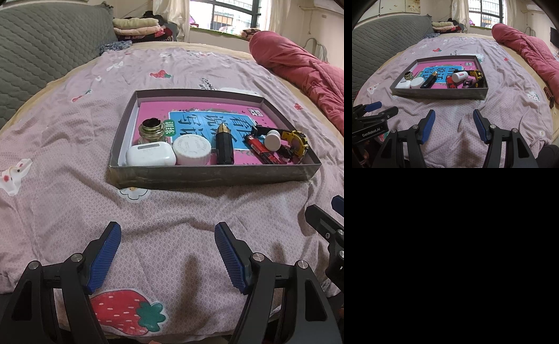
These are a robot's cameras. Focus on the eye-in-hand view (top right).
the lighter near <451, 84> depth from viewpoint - 21.9 cm
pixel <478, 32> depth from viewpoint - 213.7 cm
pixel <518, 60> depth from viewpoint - 44.0 cm
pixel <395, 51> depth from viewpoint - 62.5 cm
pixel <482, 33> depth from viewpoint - 215.8 cm
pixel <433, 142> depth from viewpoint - 12.6 cm
